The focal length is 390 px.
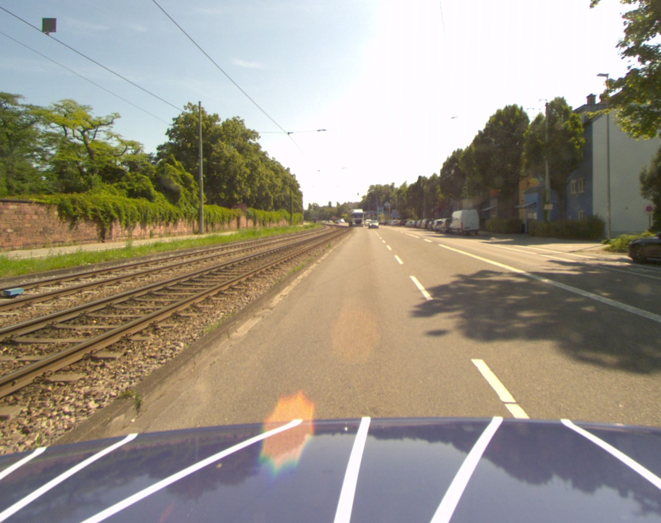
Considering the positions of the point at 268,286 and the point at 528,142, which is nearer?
the point at 268,286

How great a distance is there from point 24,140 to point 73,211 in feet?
189

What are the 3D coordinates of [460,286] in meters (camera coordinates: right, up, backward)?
(3.08, -0.59, -8.97)

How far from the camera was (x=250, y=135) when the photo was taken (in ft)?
202

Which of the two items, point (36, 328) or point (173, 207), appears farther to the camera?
point (173, 207)

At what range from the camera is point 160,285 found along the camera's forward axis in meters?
10.7

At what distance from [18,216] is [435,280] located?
17.3 m

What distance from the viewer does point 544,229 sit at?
2905 centimetres

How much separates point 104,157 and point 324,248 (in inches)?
1191

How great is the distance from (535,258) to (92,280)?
15.1 m

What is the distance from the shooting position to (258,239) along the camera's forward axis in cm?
3048

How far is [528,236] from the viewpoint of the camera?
3111 cm

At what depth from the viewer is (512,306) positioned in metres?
6.88

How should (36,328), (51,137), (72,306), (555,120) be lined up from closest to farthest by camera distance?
(36,328), (72,306), (555,120), (51,137)

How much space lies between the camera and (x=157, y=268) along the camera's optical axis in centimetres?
1466

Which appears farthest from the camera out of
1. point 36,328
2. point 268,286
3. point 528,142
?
point 528,142

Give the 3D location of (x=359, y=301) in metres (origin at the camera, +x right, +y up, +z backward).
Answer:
(0.62, -0.79, -7.82)

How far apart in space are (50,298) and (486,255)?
14.4 metres

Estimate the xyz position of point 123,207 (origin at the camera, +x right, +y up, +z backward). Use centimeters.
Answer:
(-1165, 318, -2327)

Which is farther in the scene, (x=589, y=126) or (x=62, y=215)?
(x=589, y=126)

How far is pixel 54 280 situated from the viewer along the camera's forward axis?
454 inches

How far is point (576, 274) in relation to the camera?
10446mm

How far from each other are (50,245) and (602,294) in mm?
21551
